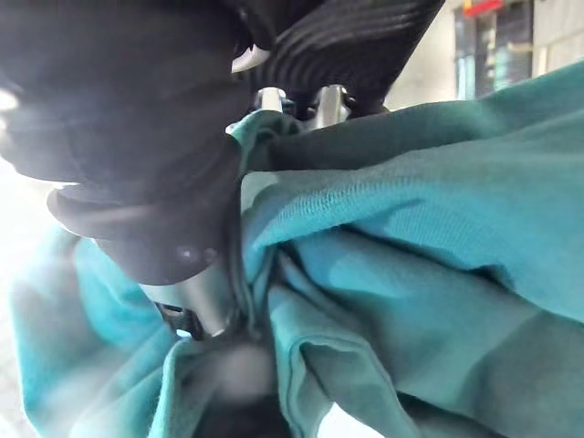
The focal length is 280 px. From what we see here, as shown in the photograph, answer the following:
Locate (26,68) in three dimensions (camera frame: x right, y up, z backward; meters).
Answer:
(-0.030, 0.018, -0.031)

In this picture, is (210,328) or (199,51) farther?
(210,328)

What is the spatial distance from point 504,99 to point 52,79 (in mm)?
109

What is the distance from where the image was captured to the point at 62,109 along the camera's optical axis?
0.035m

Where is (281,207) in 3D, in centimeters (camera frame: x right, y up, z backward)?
(-0.1, 0.5, -6.3)

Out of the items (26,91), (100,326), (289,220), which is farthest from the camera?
(100,326)

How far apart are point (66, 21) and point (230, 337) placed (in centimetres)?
6.9

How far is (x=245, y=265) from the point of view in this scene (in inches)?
2.72

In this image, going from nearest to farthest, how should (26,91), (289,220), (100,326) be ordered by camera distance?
(26,91) < (289,220) < (100,326)

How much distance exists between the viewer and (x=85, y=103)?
35mm

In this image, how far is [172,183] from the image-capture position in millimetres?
47

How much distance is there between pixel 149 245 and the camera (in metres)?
0.055

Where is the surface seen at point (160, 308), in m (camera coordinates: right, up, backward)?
(-0.031, -0.020, -0.069)

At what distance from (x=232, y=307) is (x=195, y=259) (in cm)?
2.0

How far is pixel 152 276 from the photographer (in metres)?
0.061

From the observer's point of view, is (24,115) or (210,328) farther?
(210,328)

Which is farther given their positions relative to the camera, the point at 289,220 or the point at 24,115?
the point at 289,220

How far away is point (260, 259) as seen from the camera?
0.070 meters

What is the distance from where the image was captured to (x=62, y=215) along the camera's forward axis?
0.160 ft

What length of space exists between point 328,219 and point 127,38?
4.6 cm

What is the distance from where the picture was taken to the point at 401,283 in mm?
67

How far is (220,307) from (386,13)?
0.129 meters

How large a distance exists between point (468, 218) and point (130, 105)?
6.6 cm
